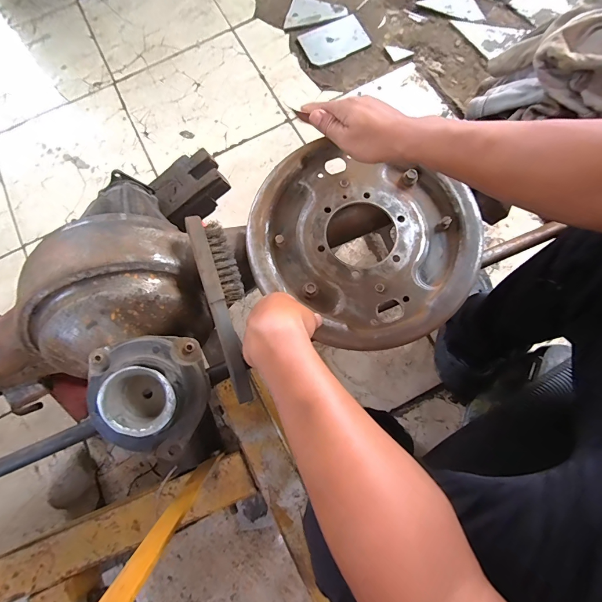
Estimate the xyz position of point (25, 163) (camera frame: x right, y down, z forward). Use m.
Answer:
(-0.745, -0.372, 0.872)

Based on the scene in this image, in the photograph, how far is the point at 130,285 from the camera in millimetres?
381

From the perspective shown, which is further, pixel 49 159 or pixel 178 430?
pixel 49 159

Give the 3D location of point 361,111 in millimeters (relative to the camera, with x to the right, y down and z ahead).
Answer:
(67, -210, 357)

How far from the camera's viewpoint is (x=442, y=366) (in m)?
0.673

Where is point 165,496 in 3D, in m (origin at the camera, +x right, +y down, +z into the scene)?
(-0.224, 0.324, 0.534)

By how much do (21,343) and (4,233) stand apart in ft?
2.050

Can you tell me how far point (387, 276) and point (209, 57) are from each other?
3.131 ft

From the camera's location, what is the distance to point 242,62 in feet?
3.089

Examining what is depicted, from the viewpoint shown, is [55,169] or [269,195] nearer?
[269,195]

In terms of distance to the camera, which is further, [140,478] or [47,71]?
[47,71]

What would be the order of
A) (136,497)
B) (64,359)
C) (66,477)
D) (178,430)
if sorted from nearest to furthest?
(178,430) → (64,359) → (136,497) → (66,477)

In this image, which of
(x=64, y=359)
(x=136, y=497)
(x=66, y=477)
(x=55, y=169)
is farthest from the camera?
(x=55, y=169)

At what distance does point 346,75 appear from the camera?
92.1 centimetres

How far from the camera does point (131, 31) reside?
96.0 cm

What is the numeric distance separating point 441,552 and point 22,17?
1.590 metres

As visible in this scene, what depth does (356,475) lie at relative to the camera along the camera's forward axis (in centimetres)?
21.6

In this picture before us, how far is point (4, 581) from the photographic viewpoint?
0.505m

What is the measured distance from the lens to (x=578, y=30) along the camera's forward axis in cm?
36.0

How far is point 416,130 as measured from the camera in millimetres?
337

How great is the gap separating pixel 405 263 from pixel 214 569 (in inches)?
27.22

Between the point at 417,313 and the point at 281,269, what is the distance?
0.184 metres

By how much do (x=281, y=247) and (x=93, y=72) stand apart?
97.9 cm
